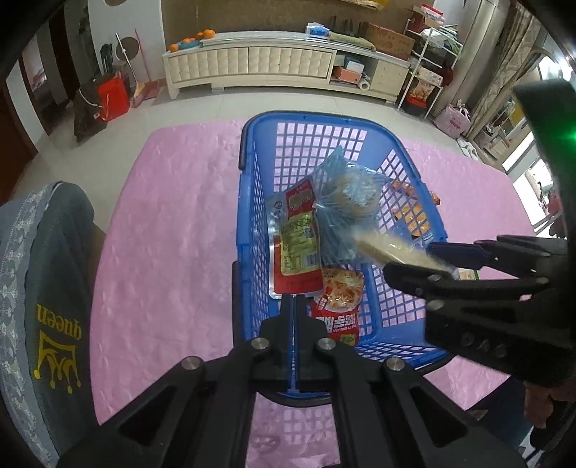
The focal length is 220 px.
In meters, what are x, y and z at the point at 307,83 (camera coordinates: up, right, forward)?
(1.080, 0.107, 1.229)

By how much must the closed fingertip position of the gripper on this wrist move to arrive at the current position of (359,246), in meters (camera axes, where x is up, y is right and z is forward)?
(0.031, 0.047, 0.019)

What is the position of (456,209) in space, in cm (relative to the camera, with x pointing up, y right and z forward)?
(6.6, 33.8, 35.7)

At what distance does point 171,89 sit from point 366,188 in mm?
1603

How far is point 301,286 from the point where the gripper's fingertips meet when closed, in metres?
0.120

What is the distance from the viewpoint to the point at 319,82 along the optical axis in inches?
48.40

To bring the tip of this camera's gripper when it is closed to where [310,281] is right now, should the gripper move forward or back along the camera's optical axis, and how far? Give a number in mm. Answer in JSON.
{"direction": "forward", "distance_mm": 115}

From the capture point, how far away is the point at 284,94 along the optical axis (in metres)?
1.234

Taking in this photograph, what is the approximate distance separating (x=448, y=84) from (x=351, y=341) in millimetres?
1945

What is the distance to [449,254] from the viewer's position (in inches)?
5.33

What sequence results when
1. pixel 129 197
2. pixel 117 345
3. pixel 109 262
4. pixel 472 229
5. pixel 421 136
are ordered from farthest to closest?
1. pixel 421 136
2. pixel 472 229
3. pixel 129 197
4. pixel 109 262
5. pixel 117 345

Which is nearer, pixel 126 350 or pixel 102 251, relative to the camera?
pixel 126 350

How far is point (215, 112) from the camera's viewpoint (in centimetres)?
108.6

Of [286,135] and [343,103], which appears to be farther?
[343,103]

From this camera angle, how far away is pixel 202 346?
0.694 feet

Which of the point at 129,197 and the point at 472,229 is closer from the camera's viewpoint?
the point at 129,197

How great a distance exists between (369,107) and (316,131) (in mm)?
1461

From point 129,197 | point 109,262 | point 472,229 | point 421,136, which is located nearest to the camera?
point 109,262

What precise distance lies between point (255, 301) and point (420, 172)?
1.396 ft

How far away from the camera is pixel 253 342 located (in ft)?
0.258

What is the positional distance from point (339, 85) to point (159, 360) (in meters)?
1.699

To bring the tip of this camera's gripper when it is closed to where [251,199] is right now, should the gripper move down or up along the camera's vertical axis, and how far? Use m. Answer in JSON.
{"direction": "up", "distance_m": 0.067}

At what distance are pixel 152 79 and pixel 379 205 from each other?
79.68 inches

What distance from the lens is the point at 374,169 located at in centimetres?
25.8

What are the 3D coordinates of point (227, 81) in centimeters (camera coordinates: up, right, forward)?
(106.2, -42.7, 114.2)

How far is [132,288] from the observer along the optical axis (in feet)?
0.743

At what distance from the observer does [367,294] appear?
25.9 centimetres
